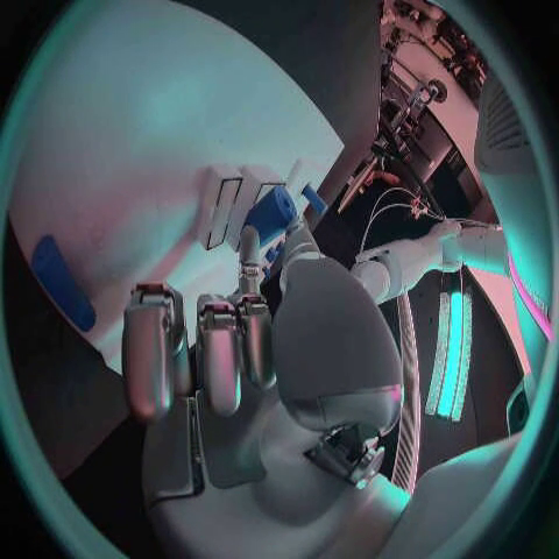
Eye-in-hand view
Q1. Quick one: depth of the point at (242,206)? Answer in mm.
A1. 117 millimetres

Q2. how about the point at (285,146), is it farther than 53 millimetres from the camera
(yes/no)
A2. Yes

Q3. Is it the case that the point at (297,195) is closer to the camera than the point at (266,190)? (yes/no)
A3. No

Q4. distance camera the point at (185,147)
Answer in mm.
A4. 64 millimetres

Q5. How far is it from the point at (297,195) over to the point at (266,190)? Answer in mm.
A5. 117 millimetres

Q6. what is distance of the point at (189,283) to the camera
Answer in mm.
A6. 148 millimetres

